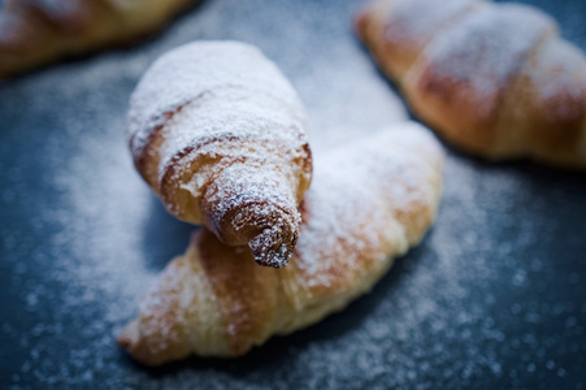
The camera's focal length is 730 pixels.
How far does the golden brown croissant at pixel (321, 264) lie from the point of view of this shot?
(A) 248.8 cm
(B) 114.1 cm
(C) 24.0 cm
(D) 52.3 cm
(C) 24.0 cm
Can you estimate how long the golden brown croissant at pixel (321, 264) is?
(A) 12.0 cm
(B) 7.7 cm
(A) 12.0 cm
